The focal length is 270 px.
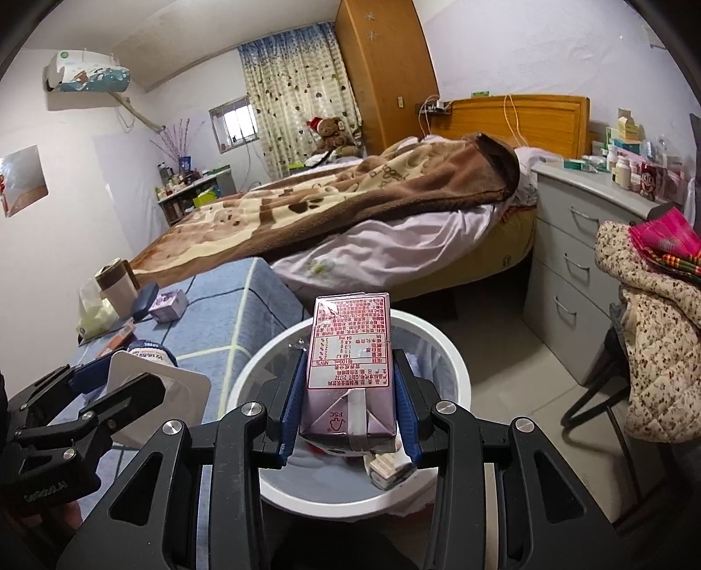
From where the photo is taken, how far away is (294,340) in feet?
1.05

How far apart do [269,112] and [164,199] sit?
132.0 cm

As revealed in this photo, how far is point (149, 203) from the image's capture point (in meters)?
1.95

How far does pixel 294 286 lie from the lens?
2.108 feet

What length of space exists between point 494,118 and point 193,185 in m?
2.44

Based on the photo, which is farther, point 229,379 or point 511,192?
point 511,192

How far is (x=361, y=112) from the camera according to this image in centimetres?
211.8

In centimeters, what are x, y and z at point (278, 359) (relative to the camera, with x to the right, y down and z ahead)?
(-7.8, 8.3, 31.1)

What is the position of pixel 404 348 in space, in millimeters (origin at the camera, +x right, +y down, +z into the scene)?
(71, 68, 306)

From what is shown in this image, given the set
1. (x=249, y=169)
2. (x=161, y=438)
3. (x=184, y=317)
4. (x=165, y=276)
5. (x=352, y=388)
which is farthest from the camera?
(x=249, y=169)

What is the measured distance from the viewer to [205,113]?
6.823 feet

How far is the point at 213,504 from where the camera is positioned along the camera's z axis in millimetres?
40

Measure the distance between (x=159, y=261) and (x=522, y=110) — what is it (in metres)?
1.70

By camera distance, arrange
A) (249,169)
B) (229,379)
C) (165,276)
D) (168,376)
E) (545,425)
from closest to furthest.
1. (168,376)
2. (229,379)
3. (545,425)
4. (165,276)
5. (249,169)

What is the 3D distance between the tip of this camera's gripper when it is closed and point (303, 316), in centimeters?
49.9

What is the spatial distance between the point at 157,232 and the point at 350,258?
2.29 metres

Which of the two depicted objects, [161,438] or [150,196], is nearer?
[161,438]

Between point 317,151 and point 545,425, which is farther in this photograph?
point 317,151

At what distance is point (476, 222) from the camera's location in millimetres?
629

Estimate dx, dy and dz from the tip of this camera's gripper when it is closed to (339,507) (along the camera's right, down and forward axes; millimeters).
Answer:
(-4, 115, 14)

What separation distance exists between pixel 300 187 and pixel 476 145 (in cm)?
93.1

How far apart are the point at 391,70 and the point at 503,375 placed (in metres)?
2.06

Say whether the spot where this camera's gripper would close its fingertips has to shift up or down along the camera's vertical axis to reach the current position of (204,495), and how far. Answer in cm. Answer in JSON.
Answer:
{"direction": "down", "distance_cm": 14.4}

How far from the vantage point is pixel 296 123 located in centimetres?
227.4

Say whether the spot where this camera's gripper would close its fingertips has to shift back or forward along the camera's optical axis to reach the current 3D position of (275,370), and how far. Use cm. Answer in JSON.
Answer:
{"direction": "forward", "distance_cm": 17.8}

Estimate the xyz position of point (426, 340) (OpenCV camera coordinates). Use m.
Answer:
(0.088, 0.053, 0.273)

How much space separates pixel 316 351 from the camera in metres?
0.11
